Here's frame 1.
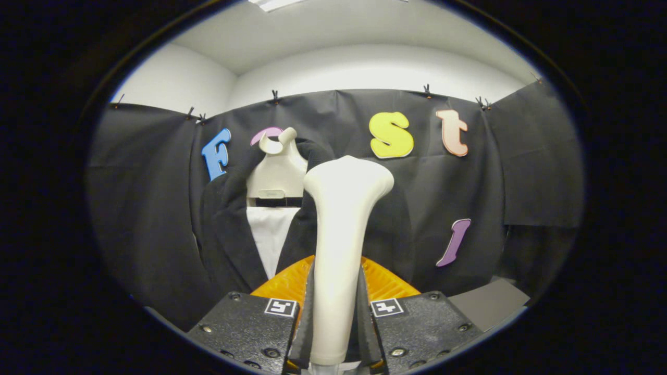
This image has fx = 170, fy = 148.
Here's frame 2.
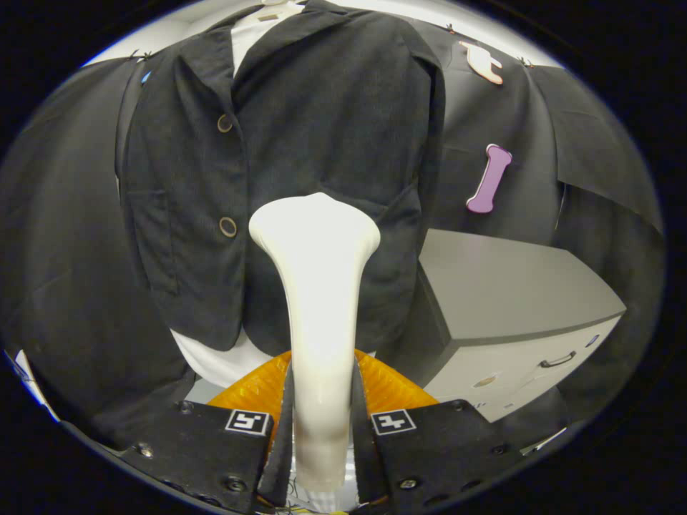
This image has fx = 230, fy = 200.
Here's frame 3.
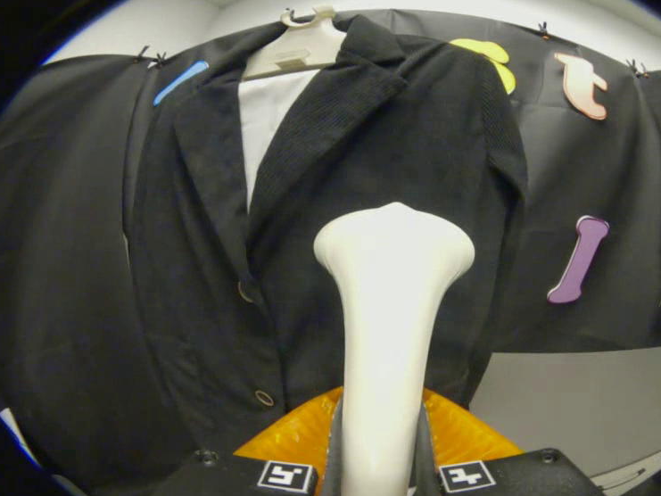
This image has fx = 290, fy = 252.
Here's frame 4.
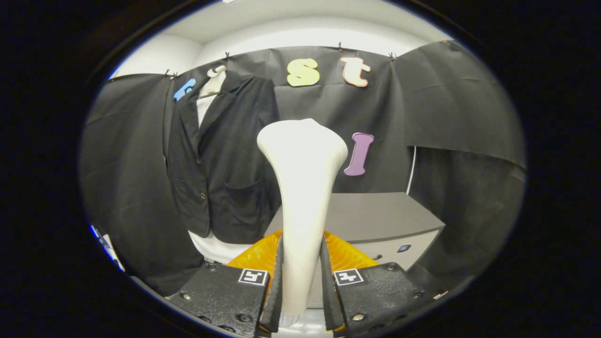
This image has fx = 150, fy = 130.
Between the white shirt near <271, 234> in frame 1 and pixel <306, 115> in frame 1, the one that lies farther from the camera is pixel <306, 115> in frame 1.
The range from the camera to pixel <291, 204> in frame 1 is 24.4 centimetres.
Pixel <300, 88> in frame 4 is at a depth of 54.8 centimetres.
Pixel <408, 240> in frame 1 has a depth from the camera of 22.0 centimetres.
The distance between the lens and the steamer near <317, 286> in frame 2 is 12.7 centimetres.
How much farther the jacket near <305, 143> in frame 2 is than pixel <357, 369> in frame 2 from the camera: 9.3 centimetres.
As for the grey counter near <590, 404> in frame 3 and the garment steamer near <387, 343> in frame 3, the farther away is the grey counter.
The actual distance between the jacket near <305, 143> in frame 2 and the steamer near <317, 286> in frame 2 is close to 16.6 centimetres.
